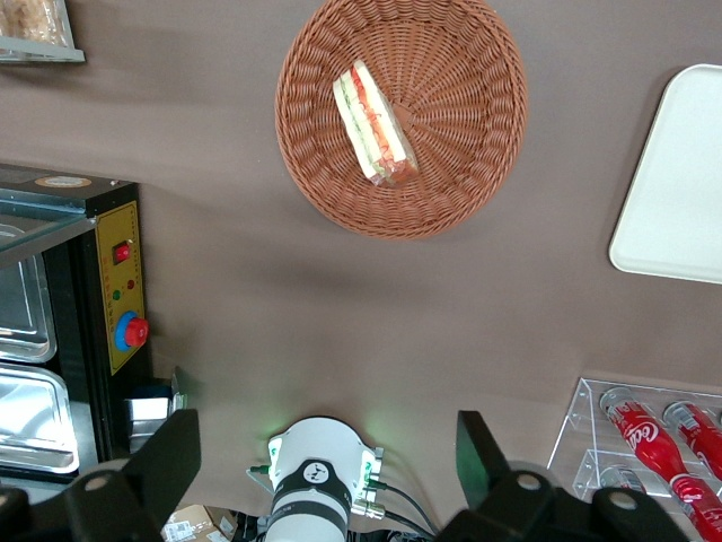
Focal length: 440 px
- What's the camera depth reading for pixel x=396, y=481?
A: 80.2 cm
B: 37.9 cm
- A
- Tell me which of pixel x=144, y=248 and pixel x=464, y=27 is more distant from the lens.
A: pixel x=144, y=248
B: pixel x=464, y=27
- A
- Say whether pixel x=114, y=38 is located less than 70 cm from the camera that shot this.
A: Yes
B: No
- A
- Which is further off, pixel x=398, y=67 or pixel x=152, y=356?
A: pixel x=398, y=67
B: pixel x=152, y=356
- B
